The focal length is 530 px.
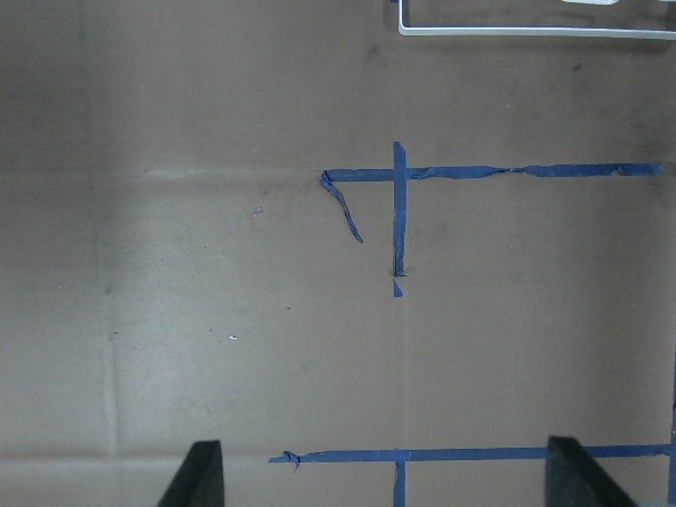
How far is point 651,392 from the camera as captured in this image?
17.75 inches

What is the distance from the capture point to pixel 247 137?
43.4cm

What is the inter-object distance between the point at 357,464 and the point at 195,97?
337 mm

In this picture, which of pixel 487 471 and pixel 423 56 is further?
pixel 487 471

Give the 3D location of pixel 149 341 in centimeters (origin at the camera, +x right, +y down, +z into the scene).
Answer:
(-16.0, 7.5, 45.0)

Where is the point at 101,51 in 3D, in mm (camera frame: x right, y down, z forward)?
(-190, -162, 429)

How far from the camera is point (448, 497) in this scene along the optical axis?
0.460 metres

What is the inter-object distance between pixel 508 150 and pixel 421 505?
0.313 m

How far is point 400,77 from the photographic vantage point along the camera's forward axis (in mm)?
429

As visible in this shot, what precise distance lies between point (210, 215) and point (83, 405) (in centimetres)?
19.9

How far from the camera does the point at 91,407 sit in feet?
1.494

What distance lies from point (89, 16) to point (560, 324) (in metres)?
0.460

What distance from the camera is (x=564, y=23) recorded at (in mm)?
423

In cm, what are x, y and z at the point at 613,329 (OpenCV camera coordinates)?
(23.3, 6.4, 44.6)

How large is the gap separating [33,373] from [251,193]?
243mm

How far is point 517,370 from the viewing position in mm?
450

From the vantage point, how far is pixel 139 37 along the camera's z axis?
16.84 inches

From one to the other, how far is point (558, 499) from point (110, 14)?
454 millimetres

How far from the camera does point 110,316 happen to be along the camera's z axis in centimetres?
44.8

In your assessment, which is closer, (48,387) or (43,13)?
(43,13)
